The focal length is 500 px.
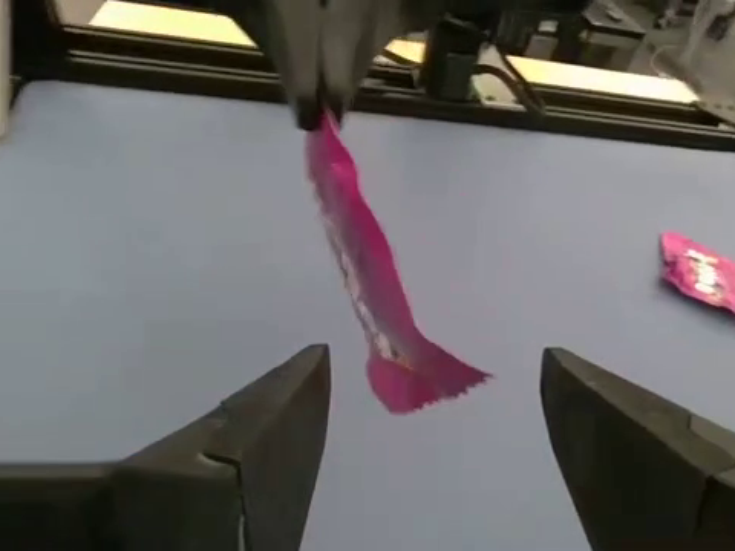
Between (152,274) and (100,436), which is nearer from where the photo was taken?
(100,436)

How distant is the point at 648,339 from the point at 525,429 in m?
0.127

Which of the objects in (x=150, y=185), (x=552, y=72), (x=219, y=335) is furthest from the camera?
(x=552, y=72)

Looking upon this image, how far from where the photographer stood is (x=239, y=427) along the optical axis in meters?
0.067

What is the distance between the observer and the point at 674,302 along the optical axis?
1.169ft

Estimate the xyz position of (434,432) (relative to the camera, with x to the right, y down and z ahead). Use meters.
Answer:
(0.036, 0.084, 0.262)

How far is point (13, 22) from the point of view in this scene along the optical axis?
0.395 meters

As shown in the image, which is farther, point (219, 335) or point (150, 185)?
point (150, 185)

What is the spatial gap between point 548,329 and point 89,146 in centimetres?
36.0

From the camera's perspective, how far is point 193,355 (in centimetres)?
27.3

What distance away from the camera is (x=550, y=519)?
0.238 m

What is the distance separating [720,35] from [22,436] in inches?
189.47

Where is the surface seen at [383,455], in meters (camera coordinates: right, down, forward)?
(0.008, 0.091, 0.250)

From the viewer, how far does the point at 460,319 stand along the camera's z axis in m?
0.317

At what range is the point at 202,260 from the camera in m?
0.321

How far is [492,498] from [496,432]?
36 millimetres

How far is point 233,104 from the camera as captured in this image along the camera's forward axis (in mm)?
449

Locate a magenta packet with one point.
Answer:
(366,283)
